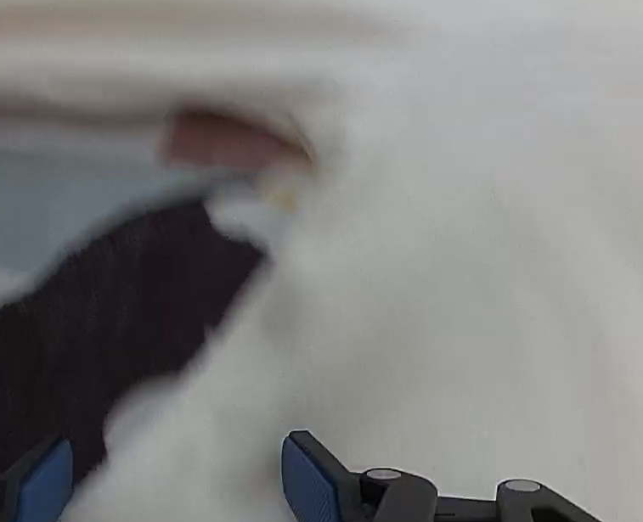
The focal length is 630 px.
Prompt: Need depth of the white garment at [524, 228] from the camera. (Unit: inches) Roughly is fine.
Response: About 8 in.

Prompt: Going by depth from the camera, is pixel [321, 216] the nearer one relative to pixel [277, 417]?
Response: No.

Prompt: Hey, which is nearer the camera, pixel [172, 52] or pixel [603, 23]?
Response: Pixel [603, 23].

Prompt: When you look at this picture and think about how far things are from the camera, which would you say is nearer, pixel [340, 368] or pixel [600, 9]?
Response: Pixel [340, 368].

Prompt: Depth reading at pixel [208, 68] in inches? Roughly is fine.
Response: About 10 in.

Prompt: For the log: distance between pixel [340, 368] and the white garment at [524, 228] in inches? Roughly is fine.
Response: About 3 in.

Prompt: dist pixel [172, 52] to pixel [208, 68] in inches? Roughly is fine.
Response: About 1 in.

